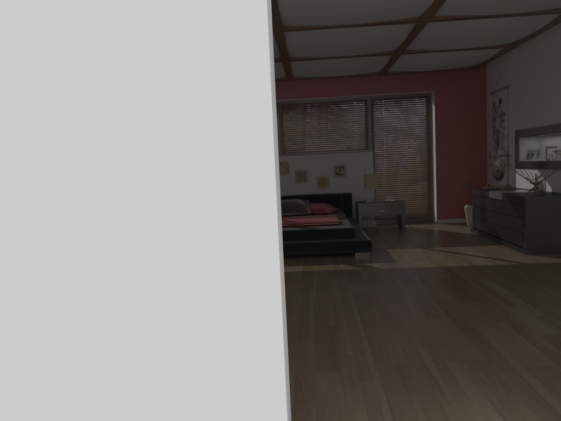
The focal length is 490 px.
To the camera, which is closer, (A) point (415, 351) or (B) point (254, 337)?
(B) point (254, 337)

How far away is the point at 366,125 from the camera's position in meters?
7.92

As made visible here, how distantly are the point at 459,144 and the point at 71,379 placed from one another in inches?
284

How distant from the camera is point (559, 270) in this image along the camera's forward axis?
4.37 m

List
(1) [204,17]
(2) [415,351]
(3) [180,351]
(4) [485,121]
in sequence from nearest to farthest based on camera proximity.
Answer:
(1) [204,17]
(3) [180,351]
(2) [415,351]
(4) [485,121]

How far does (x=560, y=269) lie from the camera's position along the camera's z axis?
4405 millimetres

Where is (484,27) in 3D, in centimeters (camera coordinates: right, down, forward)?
(205, -184, 488)

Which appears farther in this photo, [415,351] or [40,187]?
[415,351]

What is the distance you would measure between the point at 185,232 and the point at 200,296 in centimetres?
21

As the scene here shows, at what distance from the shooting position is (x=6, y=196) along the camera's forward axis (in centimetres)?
159

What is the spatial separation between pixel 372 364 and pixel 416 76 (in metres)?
6.09

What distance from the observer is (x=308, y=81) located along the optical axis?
7.75 metres

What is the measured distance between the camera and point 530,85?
6104 mm

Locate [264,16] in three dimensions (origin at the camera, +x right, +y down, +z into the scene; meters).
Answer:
(-0.05, -0.59, 1.48)

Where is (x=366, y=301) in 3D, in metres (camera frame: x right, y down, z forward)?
(0.65, 0.69, 3.69)

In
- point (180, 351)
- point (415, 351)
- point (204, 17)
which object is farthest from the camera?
point (415, 351)

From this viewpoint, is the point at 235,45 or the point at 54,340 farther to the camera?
the point at 54,340

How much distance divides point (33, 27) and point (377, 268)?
12.8ft

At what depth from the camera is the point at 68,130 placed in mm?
1552

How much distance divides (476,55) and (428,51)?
2.66 feet

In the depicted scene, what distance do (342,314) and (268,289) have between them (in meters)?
1.97

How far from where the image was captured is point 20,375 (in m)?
1.64

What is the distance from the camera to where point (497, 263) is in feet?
15.6
